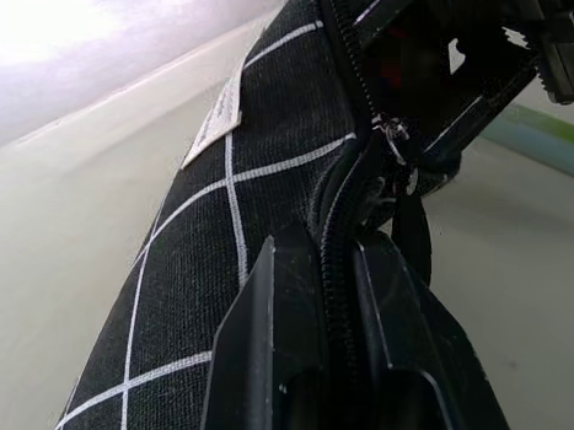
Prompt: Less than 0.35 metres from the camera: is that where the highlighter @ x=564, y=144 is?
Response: Yep

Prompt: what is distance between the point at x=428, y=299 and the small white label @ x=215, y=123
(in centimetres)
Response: 9.0 centimetres

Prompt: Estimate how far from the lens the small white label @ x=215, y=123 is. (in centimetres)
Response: 14.2 centimetres

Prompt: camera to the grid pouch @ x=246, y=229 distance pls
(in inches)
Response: 4.4 inches

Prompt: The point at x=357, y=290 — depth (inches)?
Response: 3.0 inches

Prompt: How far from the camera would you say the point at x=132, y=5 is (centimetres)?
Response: 45.3 centimetres

